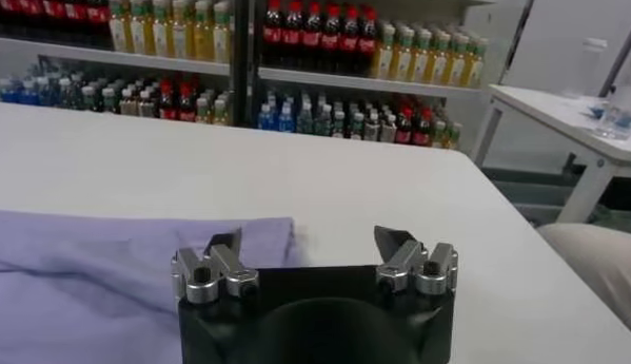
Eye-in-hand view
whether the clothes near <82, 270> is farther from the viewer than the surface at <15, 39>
no
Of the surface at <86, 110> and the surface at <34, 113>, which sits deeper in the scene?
surface at <86, 110>
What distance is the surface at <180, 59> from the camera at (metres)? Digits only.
1.28
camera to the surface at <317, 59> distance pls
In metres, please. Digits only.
1.34
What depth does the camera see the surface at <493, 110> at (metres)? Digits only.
1.23
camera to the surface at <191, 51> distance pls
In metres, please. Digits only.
1.29
